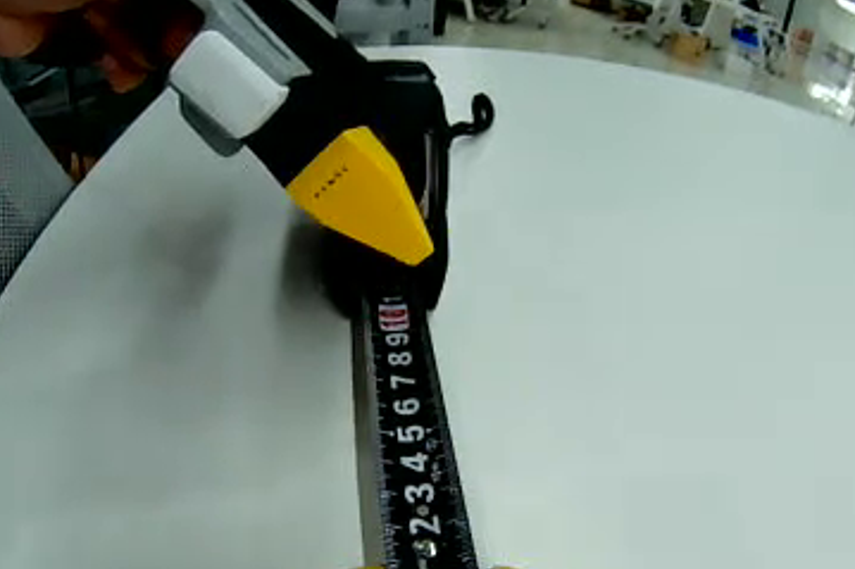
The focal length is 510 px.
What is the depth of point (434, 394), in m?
0.15
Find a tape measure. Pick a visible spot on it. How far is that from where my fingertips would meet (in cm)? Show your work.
Where the fingertips would meet: pixel (455, 552), depth ≈ 12.5 cm
Tape measure: pixel (425, 524), depth ≈ 12.0 cm
Forward = object depth - fingertip depth = 12.0 - 12.5 = -0.5 cm
Right of the fingertips ≈ -0.8 cm
Down from the fingertips ≈ -1.1 cm
Total distance = √(forward² + right² + down²) = √((-0.5)² + (-0.8)² + (-1.1)²) = 1.4 cm
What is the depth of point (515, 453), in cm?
16.4
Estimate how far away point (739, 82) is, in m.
3.12
